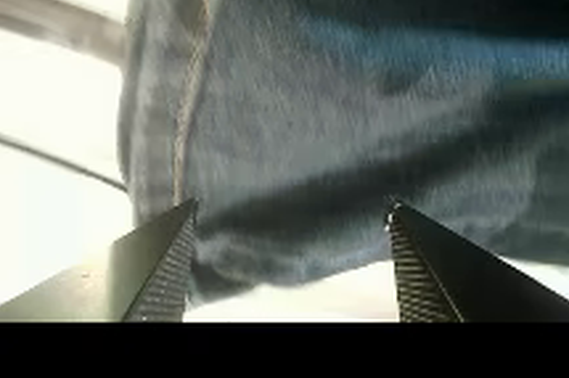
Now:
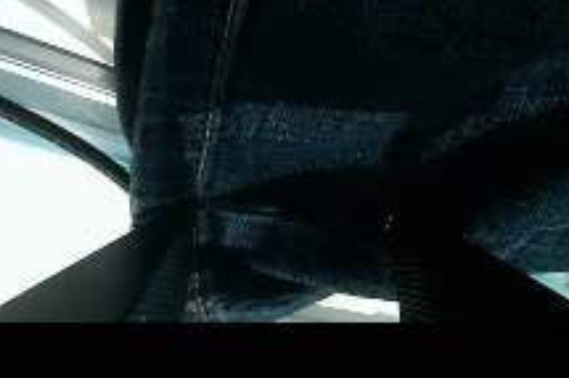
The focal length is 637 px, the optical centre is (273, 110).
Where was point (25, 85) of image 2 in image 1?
[89, 153]
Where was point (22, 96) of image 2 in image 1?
[87, 159]
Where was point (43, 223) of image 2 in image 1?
[96, 233]
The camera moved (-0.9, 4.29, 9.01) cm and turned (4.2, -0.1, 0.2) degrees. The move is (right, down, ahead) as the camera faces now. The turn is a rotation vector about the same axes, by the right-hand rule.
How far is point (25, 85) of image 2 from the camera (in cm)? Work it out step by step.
In image 1: (89, 153)
Lens distortion: small
With the camera's turn undone = (89, 153) rotated by (-4.2, 0.1, -0.2) degrees = (89, 201)
Shift in y = 201 - 85 = 116 px
Pixels from centre = 201 - 110 = 91 px
Depth = (focal length * move down - pixels from centre * move ahead) / shift = (637 * 4.29 - 91 * 9.01) / 116 = (2732.73 - 819.91) / 116 = 1912.82 / 116 = 16.5 cm
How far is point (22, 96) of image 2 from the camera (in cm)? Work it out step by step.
In image 1: (87, 159)
Lens distortion: small
With the camera's turn undone = (87, 159) rotated by (-4.2, 0.1, -0.2) degrees = (87, 207)
Shift in y = 207 - 96 = 111 px
Pixels from centre = 207 - 110 = 97 px
Depth = (focal length * move down - pixels from centre * move ahead) / shift = (637 * 4.29 - 97 * 9.01) / 111 = (2732.73 - 873.97) / 111 = 1858.76 / 111 = 16.7 cm
